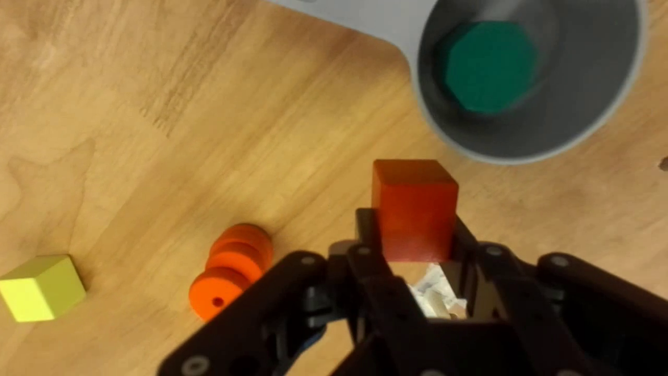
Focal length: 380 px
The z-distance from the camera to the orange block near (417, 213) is 5.6 inches.
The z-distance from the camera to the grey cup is 6.6 inches.
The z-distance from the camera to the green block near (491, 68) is 6.7 inches.
